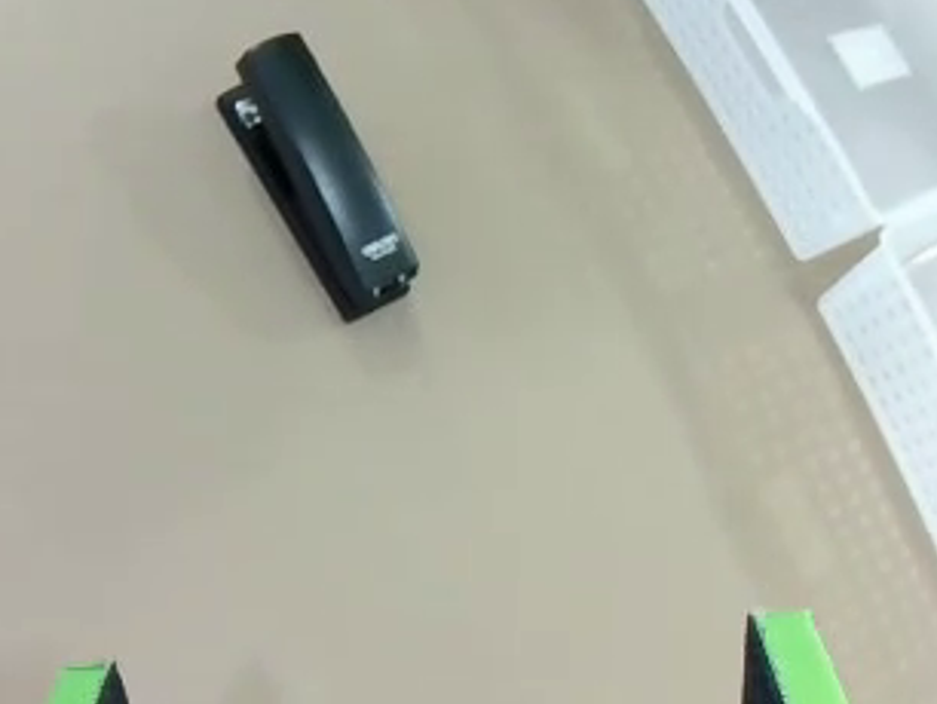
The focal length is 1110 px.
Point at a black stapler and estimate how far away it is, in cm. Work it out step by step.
Location: (286, 120)
Edges: (248, 54), (391, 300)
Size in the image = sqrt((391 - 248)^2 + (300 - 54)^2) = 285 px
True size ≈ 11.7 cm
Depth = focal length * true size / size in the image = 1110 * 11.7 / 285 = 45.6 cm
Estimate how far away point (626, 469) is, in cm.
47.6
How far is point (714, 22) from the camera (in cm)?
50.9
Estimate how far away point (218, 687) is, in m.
0.42
